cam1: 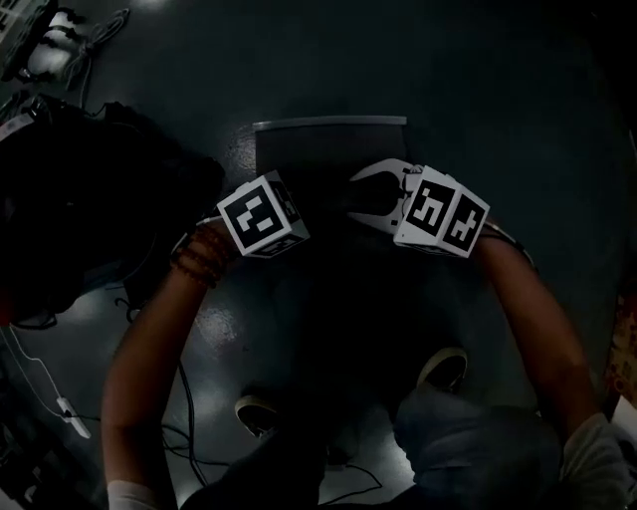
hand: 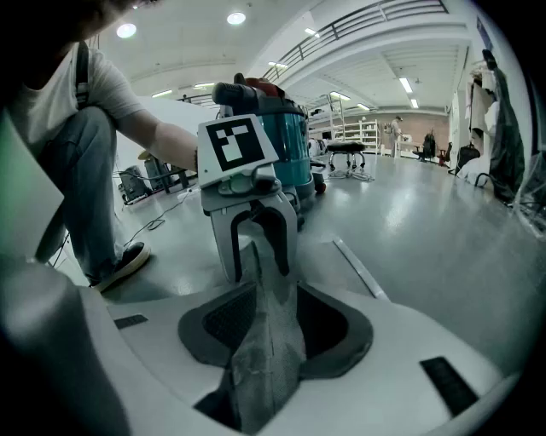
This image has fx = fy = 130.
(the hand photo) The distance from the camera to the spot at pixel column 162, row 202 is one thousand twenty millimetres.
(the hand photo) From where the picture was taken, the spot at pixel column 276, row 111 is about two hundred forty-five millimetres away.
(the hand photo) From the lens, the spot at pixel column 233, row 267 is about one hundred forty-five millimetres away.
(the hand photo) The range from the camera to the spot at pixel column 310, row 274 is two hundred two millimetres.
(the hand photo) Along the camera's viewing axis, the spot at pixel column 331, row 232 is two hundred eighty-six millimetres out.
